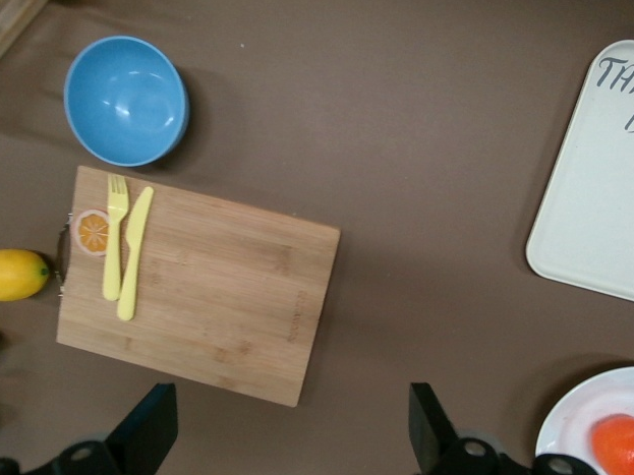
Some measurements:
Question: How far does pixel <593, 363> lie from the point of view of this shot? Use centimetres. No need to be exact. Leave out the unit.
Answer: 47

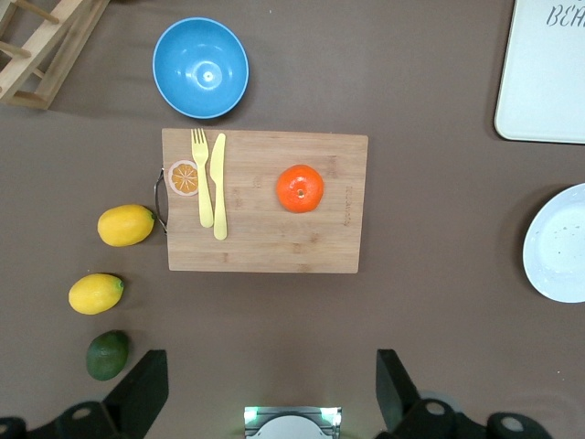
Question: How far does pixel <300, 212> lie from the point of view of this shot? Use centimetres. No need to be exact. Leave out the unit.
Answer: 56

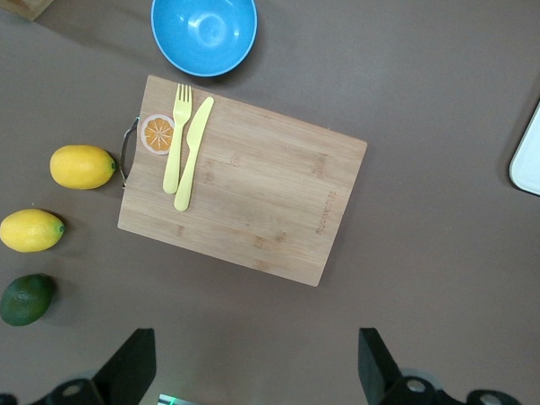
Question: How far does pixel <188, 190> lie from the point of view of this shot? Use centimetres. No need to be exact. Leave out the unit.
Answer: 52

